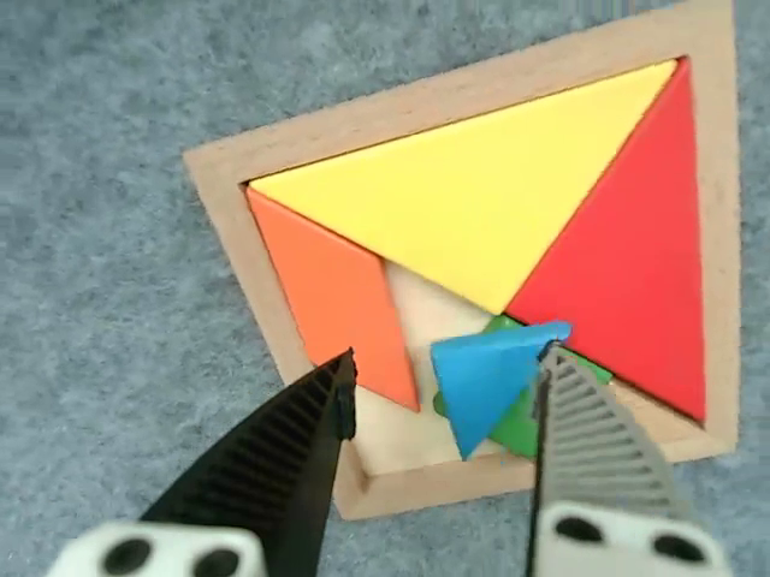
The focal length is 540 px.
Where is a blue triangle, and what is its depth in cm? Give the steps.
Position in the image: (485, 369)
Opposite edges: (452, 339), (518, 393)
Span in the image = √((518 − 452)² + (393 − 339)²) = 85 px
Actual span ≈ 2.1 cm
Depth = focal length × actual span / span in the image = 540 × 2.1 / 85 = 13.3 cm
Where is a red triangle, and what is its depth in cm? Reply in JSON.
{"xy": [619, 275], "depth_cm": 13.1}
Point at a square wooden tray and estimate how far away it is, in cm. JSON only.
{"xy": [693, 29], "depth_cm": 10.8}
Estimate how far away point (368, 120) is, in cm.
11.8
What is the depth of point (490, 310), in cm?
13.7
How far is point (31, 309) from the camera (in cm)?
15.1
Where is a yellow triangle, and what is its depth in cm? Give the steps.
Position in the image: (463, 201)
Opposite edges: (462, 121), (512, 295)
Span in the image = √((512 − 462)² + (295 − 121)²) = 181 px
Actual span ≈ 4.4 cm
Depth = focal length × actual span / span in the image = 540 × 4.4 / 181 = 13.1 cm
